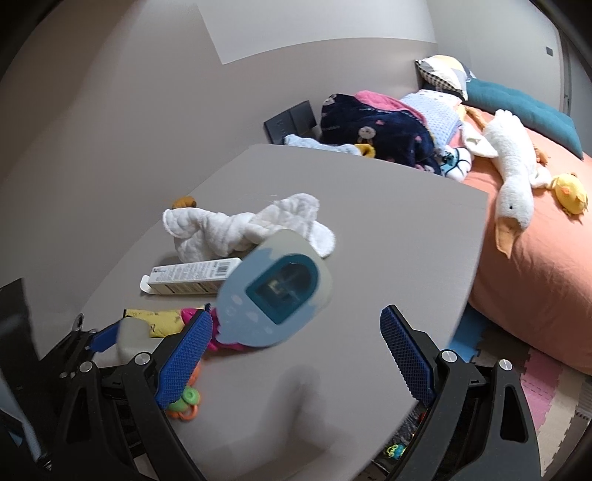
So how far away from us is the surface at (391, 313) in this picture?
I'd estimate 10.0 cm.
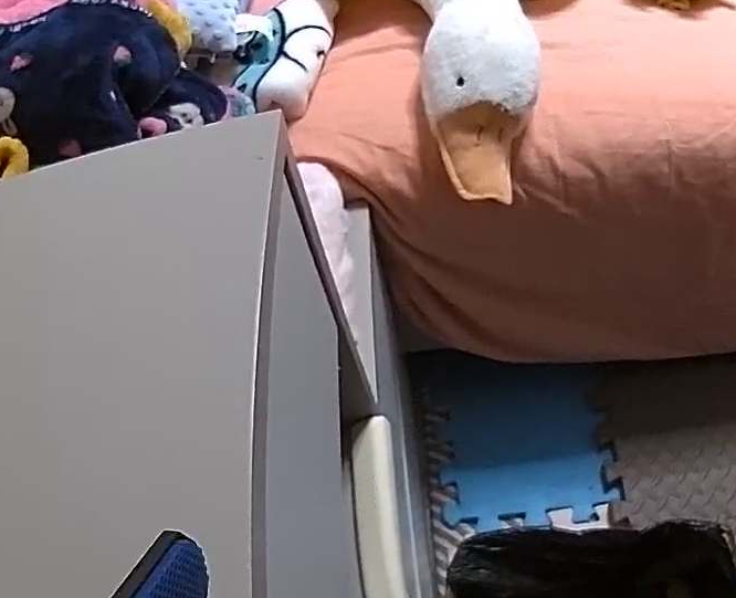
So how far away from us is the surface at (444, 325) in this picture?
I'd estimate 91.0 cm.
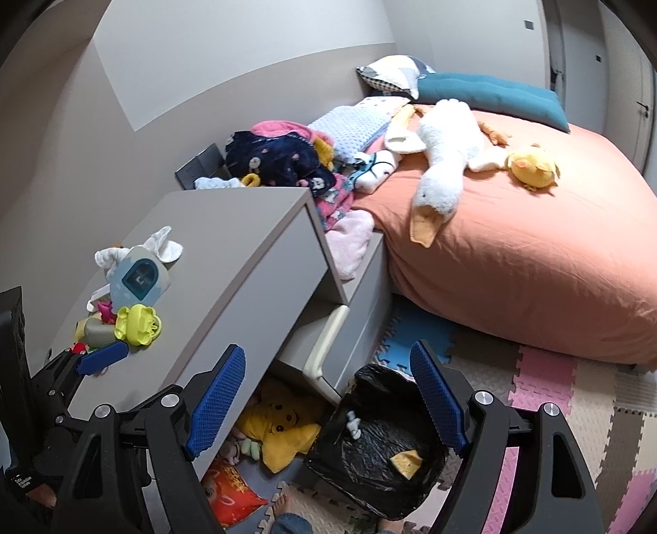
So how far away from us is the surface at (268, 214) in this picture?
I'd estimate 37.5 cm.
